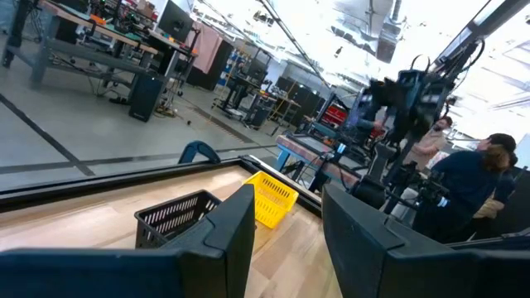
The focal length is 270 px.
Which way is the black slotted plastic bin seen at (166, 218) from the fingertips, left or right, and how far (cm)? Left by 15.1 cm.
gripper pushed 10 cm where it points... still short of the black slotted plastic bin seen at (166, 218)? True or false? True.
